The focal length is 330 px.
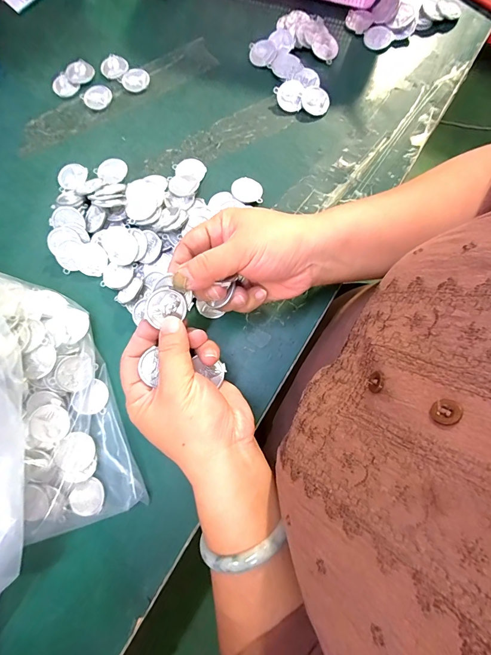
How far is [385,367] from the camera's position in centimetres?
18.4

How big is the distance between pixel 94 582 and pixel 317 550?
198mm

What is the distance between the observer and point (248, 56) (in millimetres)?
363

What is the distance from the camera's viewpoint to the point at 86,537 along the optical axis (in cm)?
26.3

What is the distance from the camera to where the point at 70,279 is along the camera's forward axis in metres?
0.314

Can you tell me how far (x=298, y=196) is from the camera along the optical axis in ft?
1.068

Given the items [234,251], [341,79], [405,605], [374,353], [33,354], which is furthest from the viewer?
[341,79]

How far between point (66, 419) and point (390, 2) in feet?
1.744

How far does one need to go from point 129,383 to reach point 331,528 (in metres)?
0.152

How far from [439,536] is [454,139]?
1.481 meters

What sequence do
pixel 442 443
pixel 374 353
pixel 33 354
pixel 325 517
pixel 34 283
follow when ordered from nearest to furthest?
1. pixel 442 443
2. pixel 325 517
3. pixel 374 353
4. pixel 33 354
5. pixel 34 283

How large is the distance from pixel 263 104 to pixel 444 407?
0.340 m

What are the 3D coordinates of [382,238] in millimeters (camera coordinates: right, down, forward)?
(102, -66, 247)

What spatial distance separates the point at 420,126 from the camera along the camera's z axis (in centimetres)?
34.0

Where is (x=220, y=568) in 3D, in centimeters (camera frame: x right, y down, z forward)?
(-1.6, 15.0, 20.7)

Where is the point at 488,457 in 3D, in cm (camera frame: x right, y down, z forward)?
(10.0, 5.3, 13.6)

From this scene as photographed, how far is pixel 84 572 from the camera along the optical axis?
260mm

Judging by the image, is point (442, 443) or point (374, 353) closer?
point (442, 443)

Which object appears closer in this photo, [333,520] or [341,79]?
[333,520]

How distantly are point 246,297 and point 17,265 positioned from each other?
233 millimetres

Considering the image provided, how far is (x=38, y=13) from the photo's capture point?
38.3cm

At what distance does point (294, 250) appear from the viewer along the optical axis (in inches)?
8.91

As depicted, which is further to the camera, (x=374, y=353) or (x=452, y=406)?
(x=374, y=353)
